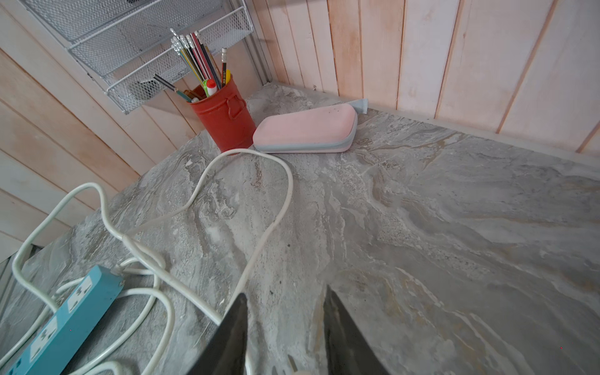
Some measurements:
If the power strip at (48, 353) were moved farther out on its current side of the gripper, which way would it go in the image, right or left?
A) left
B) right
A) left
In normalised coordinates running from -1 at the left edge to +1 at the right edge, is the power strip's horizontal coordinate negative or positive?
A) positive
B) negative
B) negative
